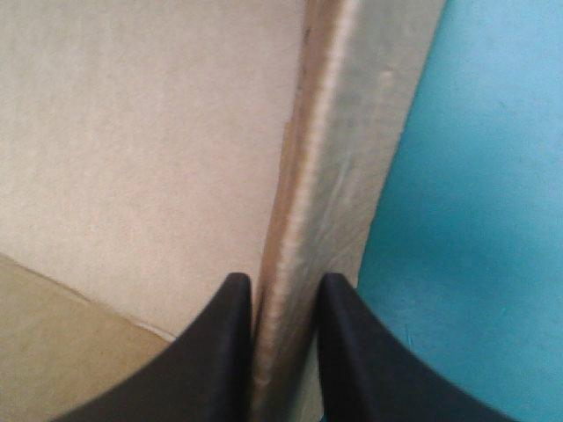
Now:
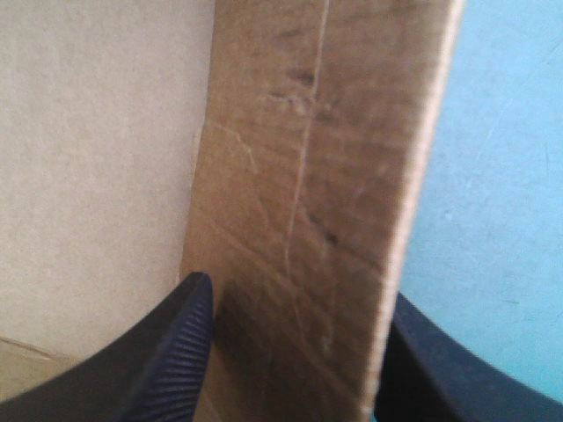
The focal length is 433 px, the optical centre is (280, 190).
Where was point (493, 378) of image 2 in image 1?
on the gripper
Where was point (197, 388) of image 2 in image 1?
on the gripper
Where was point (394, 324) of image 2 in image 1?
on the gripper
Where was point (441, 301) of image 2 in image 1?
out of view
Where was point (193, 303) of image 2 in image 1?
on the gripper
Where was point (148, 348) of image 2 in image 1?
on the gripper
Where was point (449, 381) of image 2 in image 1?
on the gripper
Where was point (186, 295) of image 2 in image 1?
on the gripper
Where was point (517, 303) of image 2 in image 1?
out of view
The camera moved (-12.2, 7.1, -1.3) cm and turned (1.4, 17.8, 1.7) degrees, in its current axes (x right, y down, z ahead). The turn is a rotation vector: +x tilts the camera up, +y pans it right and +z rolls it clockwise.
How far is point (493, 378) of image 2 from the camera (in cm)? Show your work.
Match in image 1: it moves with the camera, so can't triangulate
Depth ≈ 7.3 cm
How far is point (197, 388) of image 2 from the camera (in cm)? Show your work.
Match in image 1: it moves with the camera, so can't triangulate
Depth ≈ 10.7 cm
